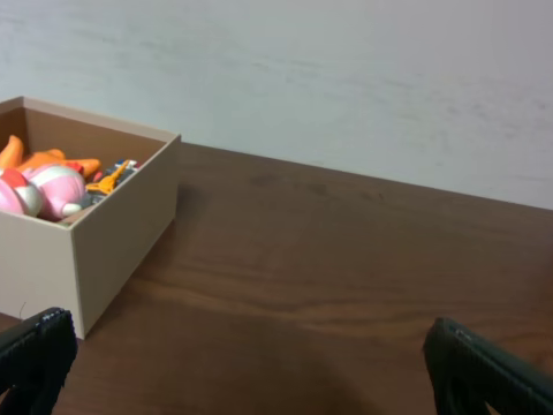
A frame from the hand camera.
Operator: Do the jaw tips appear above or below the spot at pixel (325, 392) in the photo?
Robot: In the photo, the jaw tips are above the spot at pixel (325, 392).
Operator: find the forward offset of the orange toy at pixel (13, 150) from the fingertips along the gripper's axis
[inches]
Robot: Estimated 10.2 in.
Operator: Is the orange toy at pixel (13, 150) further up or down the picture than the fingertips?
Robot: The orange toy at pixel (13, 150) is further up in the picture.
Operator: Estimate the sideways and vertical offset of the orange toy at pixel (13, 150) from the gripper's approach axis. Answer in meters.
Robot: It's 0.216 m left and 0.024 m down.
